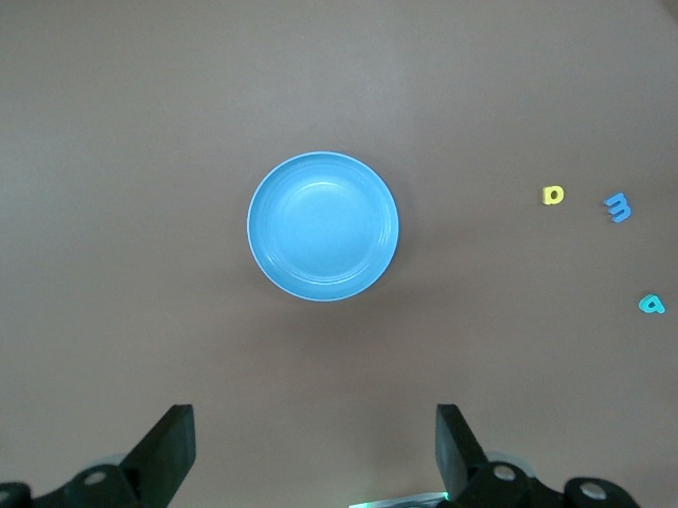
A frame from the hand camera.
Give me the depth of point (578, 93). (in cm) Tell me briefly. Measured from the camera, point (578, 93) is 52 centimeters away.
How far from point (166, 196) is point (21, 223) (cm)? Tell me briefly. The Euclidean distance from point (21, 223) to point (166, 196) measures 21 centimeters.
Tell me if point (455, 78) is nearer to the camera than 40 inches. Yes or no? Yes
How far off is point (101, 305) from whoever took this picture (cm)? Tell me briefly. Point (101, 305) lies at roughly 58 centimeters from the camera.
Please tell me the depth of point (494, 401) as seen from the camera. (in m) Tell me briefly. Looking through the camera, point (494, 401) is about 0.61 meters away.
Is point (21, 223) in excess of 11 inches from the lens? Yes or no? Yes
